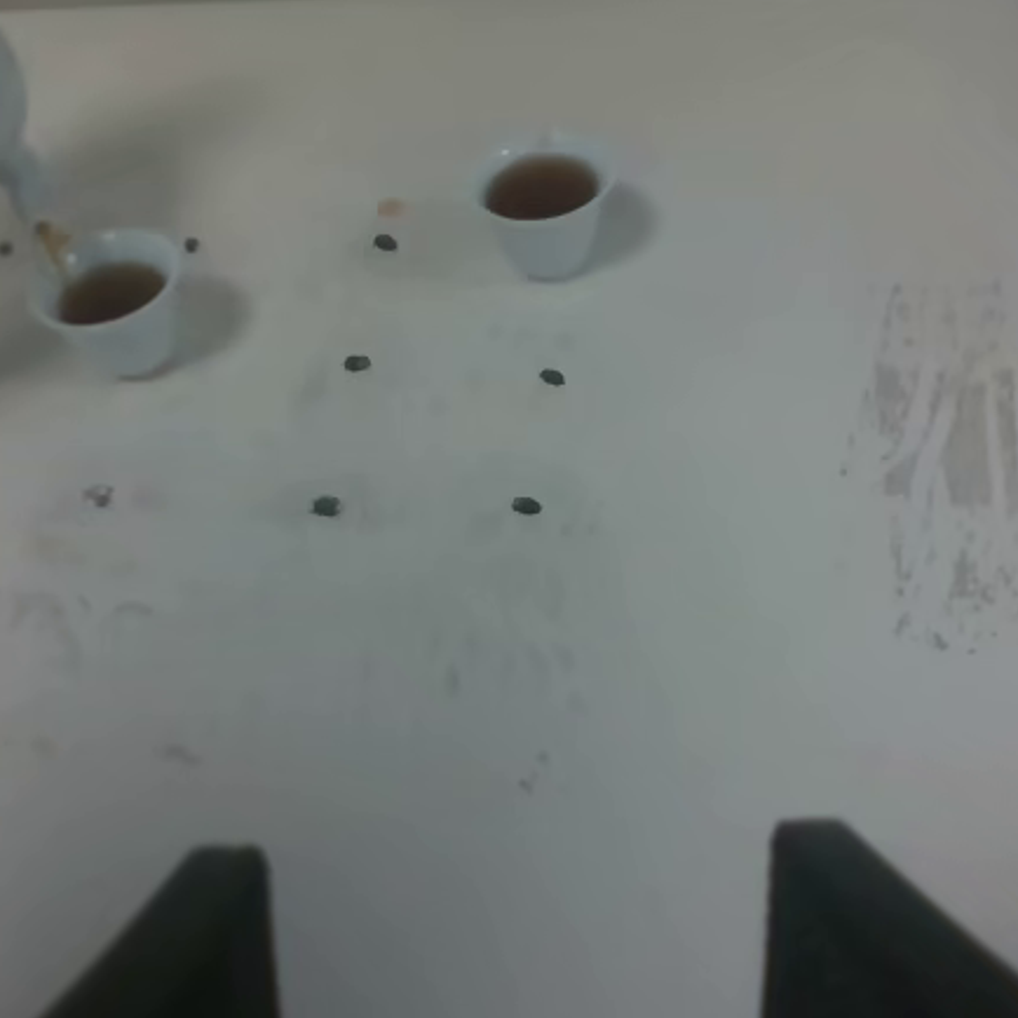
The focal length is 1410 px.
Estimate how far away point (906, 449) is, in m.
0.480
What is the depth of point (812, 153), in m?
0.591
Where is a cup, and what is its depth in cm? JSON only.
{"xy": [543, 188], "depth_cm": 54.8}
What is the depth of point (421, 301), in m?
0.568
